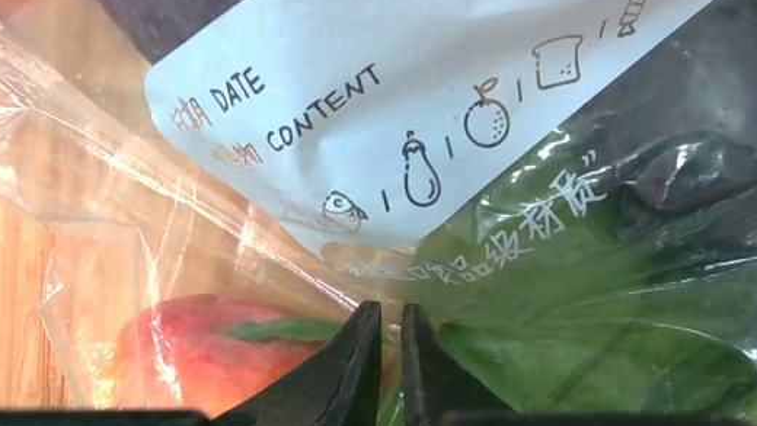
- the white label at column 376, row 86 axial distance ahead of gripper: 0.014 meters
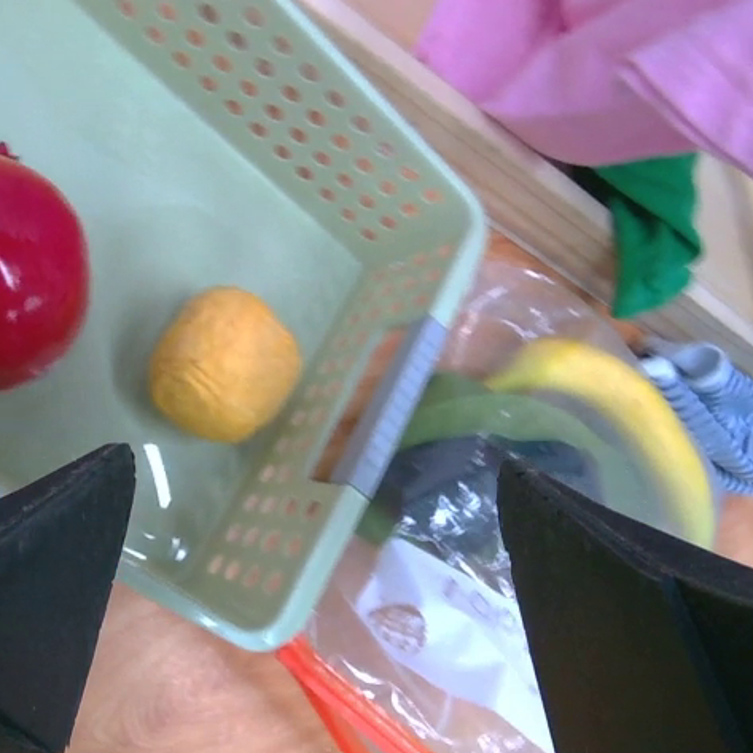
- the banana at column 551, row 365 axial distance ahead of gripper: 0.150 meters
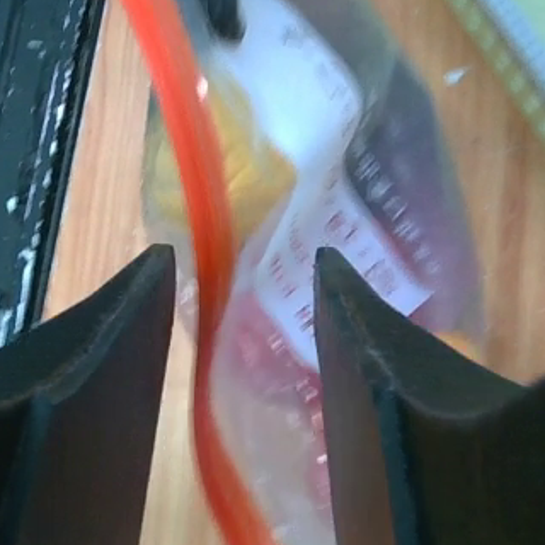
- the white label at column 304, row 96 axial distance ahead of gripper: 0.038 meters
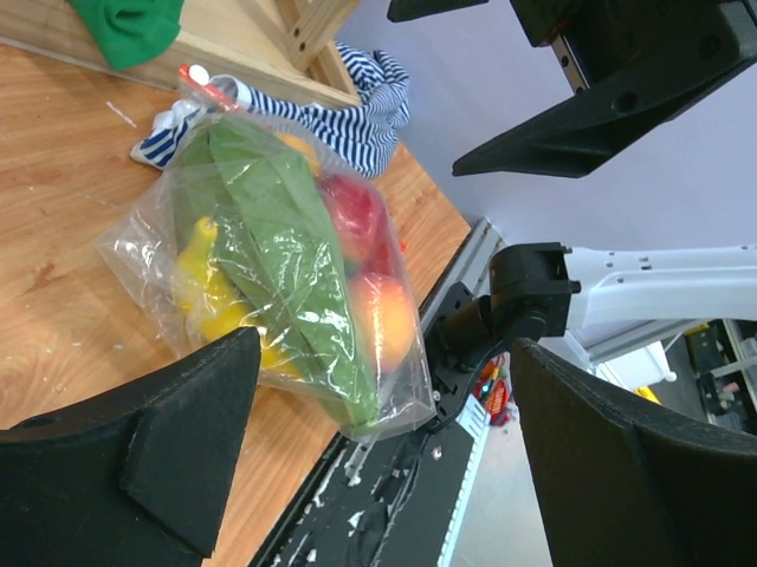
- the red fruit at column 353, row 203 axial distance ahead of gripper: 0.185 meters
